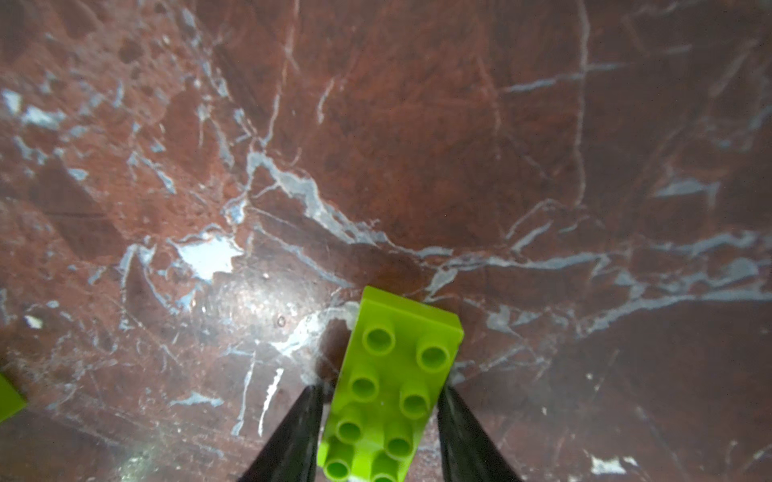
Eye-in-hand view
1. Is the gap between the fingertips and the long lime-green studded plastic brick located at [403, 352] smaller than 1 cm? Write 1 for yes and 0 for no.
0
